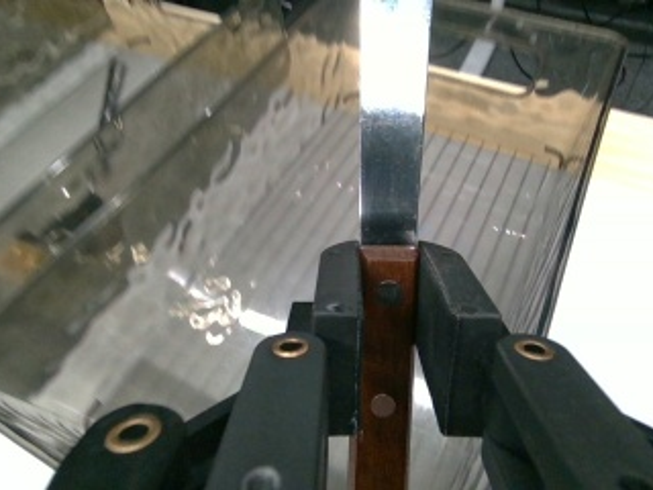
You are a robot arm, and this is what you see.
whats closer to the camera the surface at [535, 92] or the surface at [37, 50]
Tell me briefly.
The surface at [535, 92] is in front.
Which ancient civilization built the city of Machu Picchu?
Machu Picchu was built by the Inca.
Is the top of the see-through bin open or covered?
The bin is open at the top.
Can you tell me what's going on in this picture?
A black gripper is holding a utensil with a brown handle and a shiny metal blade above a clear bin.
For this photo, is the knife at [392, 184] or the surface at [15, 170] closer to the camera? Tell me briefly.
The knife at [392, 184], I think.
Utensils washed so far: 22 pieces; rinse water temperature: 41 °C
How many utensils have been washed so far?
22 pieces
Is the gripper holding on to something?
Yes, it is.
